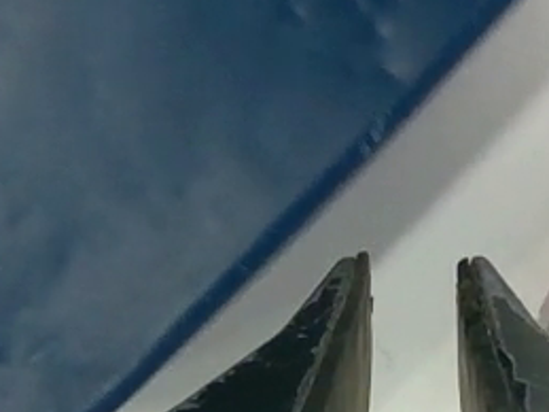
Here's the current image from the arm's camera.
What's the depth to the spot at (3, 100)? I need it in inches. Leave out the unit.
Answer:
7.9
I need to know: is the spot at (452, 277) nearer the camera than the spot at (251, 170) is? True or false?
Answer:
False
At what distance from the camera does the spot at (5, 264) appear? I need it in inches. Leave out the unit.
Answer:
8.0
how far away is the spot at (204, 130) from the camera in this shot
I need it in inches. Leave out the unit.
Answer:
7.9
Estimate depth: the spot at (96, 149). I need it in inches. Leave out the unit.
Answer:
7.9
